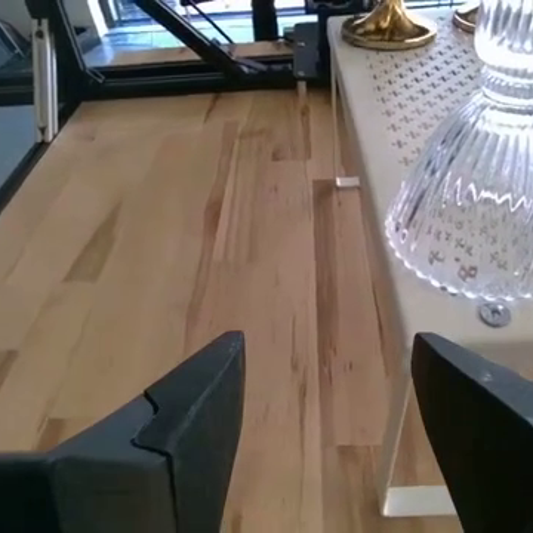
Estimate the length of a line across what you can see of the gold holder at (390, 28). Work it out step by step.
Real size ≈ 6.2 cm
Edges: (344, 25), (434, 25)
Apparent size = 434 - 344 = 90 px
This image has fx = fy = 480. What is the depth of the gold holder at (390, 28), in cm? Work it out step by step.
Distance = focal length * real size / apparent size = 480 * 6.2 / 90 = 33.1 cm
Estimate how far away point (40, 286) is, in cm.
39.9
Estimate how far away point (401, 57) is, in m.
0.306
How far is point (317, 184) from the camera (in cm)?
47.9
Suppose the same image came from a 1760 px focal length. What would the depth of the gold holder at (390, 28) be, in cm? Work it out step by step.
Distance = focal length * real size / apparent size = 1760 * 6.2 / 90 = 121.2 cm
